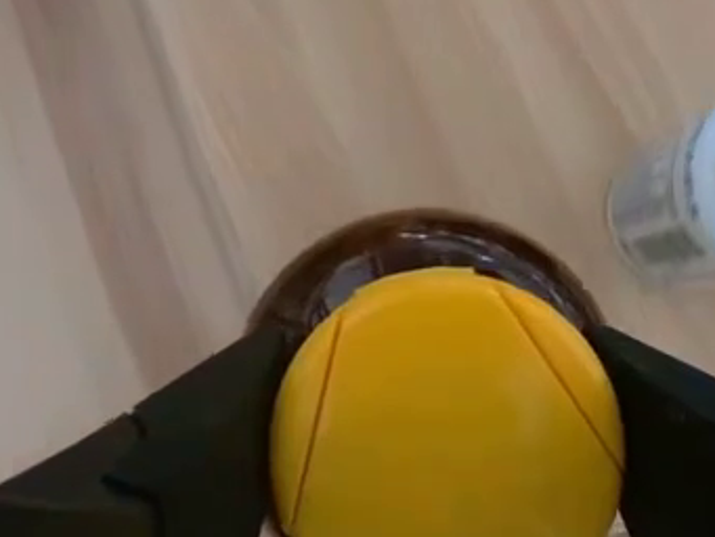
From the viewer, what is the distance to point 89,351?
0.279 m

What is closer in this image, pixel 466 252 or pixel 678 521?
pixel 678 521

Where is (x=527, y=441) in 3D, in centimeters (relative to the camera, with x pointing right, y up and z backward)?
(2.0, -2.0, -8.1)

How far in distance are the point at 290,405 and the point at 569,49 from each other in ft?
0.633

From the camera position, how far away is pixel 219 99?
237 millimetres

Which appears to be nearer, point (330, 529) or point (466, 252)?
point (330, 529)

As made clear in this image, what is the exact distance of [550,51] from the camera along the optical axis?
23.3 cm

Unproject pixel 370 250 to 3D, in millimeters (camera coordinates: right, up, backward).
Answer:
(2, 3, -117)

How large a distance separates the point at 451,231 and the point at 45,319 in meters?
0.219

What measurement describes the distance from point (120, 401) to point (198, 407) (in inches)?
8.58

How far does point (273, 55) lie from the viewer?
9.34 inches

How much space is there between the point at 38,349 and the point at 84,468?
9.45 inches

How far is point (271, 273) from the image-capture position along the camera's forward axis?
230 mm

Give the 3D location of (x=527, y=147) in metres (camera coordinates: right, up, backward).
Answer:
(0.059, 0.042, -0.230)

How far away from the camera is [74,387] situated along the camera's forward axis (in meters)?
0.278

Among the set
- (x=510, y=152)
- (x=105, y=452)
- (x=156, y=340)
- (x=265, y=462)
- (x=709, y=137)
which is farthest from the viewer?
(x=156, y=340)

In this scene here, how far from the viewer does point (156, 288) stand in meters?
0.280

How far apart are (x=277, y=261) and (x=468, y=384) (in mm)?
155

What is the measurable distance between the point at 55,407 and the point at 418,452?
0.776 ft

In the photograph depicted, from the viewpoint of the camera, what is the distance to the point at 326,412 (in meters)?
0.083

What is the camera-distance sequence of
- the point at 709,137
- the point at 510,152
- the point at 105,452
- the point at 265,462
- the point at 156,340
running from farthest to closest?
the point at 156,340 > the point at 510,152 > the point at 709,137 > the point at 265,462 > the point at 105,452

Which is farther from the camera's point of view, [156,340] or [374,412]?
[156,340]

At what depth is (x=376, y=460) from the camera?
3.22 inches
